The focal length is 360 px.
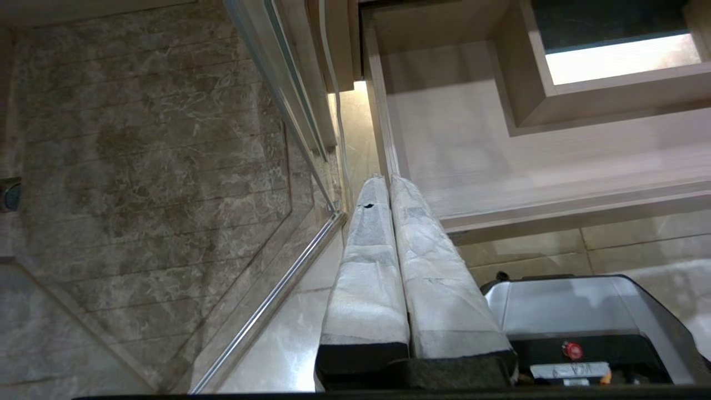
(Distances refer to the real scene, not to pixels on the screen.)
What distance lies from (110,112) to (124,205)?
269 millimetres

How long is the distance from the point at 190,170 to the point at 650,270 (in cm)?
110.0

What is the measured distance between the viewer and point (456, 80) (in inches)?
26.03

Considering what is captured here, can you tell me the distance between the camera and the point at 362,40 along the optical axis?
0.599 meters

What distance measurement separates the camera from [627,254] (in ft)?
2.680

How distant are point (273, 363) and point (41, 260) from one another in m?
0.610

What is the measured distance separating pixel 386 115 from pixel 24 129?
1.011 metres

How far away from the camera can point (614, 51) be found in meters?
0.704

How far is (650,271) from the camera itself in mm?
808

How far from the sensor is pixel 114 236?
85.6 centimetres

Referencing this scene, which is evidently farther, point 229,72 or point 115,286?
point 229,72

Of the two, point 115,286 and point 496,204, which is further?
point 115,286

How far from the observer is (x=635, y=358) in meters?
0.558

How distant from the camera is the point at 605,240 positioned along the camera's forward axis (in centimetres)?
82.4

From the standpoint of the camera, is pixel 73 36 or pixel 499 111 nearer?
pixel 499 111

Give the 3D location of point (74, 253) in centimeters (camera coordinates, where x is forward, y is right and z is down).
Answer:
(85.5, -66.2, 11.6)

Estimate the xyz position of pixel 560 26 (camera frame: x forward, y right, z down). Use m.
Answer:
(0.725, 0.418, -0.360)

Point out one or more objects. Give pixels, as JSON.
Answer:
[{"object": "glass panel", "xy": [278, 111]}]
